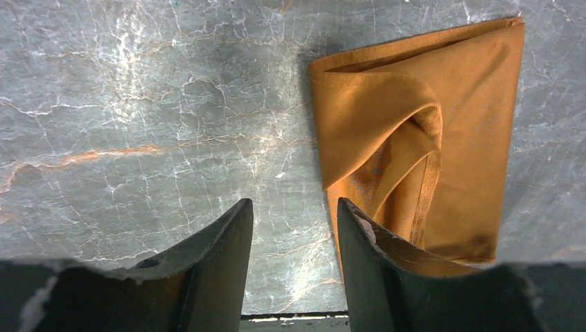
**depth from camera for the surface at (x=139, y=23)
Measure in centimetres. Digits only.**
14.6

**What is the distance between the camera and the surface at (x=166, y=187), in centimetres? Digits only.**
19.6

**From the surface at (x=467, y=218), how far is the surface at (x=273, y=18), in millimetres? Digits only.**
249

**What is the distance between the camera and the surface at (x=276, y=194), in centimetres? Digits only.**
22.3

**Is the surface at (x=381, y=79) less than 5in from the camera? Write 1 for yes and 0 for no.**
0

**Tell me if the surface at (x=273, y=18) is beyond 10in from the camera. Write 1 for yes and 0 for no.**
0

